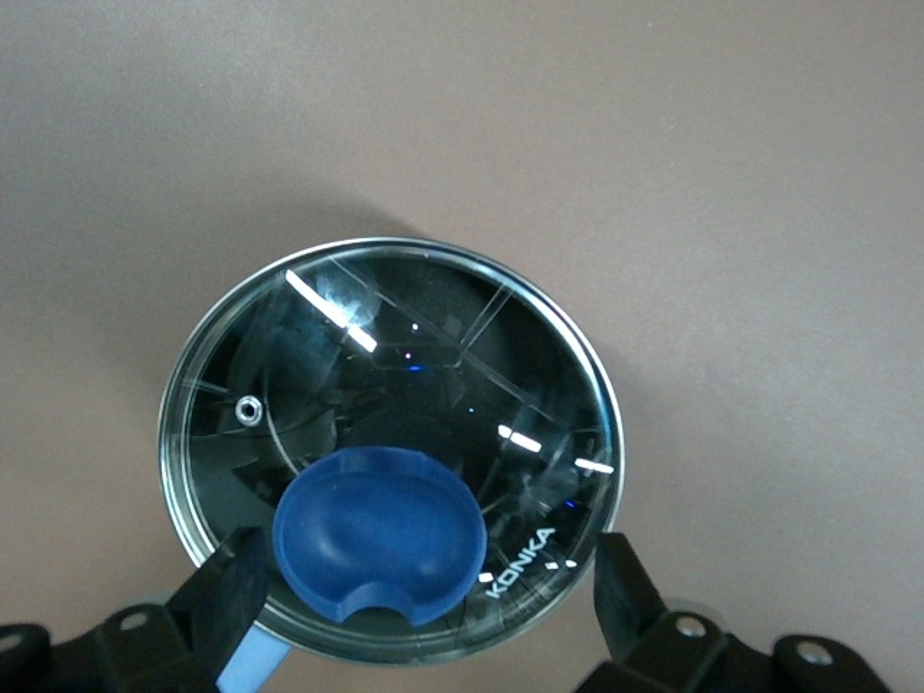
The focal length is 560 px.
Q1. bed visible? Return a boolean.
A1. False

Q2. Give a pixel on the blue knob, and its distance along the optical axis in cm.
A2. (378, 536), 16 centimeters

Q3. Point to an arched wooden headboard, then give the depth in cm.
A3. Not in frame.

